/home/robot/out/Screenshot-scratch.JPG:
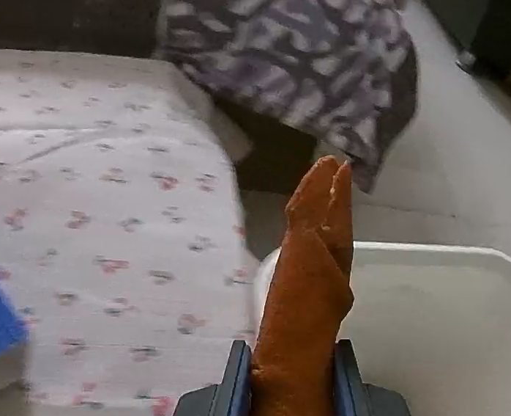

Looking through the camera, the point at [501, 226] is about 71 centimetres away.
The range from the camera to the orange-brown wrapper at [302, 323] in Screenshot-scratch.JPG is 11 centimetres.
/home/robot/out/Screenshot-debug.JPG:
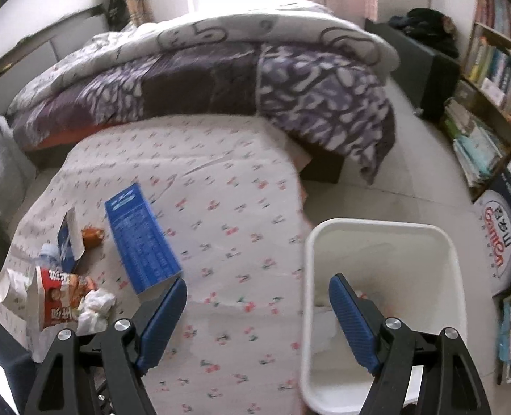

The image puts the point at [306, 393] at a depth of 14 centimetres.
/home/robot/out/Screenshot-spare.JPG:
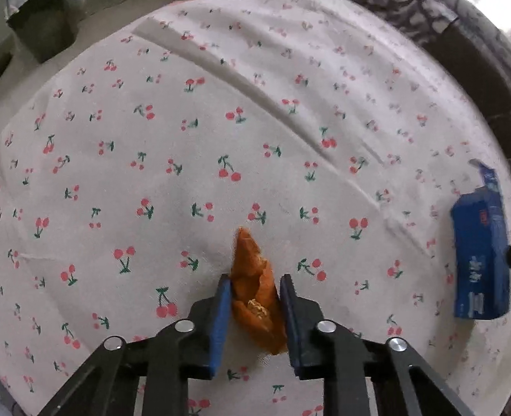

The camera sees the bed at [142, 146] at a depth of 13 centimetres.
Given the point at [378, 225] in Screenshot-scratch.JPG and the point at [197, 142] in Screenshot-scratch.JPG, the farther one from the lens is the point at [378, 225] in Screenshot-scratch.JPG.
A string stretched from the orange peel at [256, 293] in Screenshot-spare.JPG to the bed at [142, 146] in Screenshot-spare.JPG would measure 11 centimetres.
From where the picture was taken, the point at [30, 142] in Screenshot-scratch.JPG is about 30 centimetres away.
